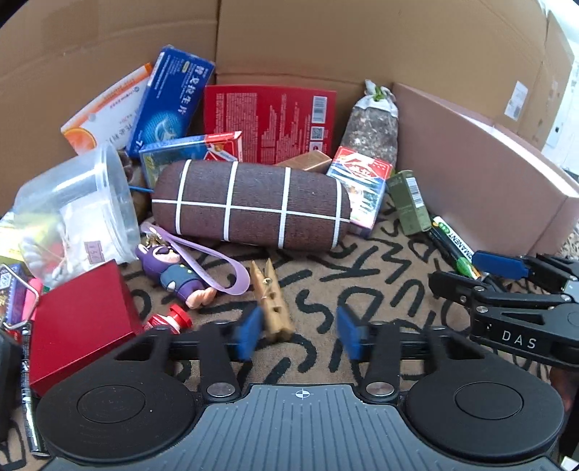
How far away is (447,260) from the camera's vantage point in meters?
0.240

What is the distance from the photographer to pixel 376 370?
0.069 m

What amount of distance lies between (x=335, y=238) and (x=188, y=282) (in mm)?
109

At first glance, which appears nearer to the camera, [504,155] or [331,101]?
[504,155]

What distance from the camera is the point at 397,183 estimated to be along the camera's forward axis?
0.250 metres

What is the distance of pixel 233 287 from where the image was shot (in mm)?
176

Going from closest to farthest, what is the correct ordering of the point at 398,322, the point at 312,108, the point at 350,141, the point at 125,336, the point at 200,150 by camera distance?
1. the point at 125,336
2. the point at 398,322
3. the point at 200,150
4. the point at 312,108
5. the point at 350,141

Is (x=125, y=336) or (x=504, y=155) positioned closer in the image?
(x=125, y=336)

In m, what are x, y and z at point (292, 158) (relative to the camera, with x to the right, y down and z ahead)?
(-0.008, -0.087, 0.261)

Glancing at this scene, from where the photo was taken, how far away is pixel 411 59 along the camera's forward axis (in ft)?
0.930

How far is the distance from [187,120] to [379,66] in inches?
9.65

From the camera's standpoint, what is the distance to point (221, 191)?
18.9cm

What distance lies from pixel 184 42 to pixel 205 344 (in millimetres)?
276

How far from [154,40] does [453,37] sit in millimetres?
398

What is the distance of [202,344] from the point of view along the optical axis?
0.085 metres

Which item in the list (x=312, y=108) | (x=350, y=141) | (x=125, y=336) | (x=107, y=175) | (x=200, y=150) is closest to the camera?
(x=125, y=336)

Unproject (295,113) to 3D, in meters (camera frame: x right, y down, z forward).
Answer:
(-0.004, -0.137, 0.256)

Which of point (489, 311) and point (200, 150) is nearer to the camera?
point (489, 311)

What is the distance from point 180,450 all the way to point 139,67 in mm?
300

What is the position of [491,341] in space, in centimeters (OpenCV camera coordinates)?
(10.2, 5.1, 11.2)

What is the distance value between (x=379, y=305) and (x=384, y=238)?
8.2 cm

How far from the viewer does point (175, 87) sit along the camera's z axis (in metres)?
0.202

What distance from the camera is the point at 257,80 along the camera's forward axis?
0.837 ft
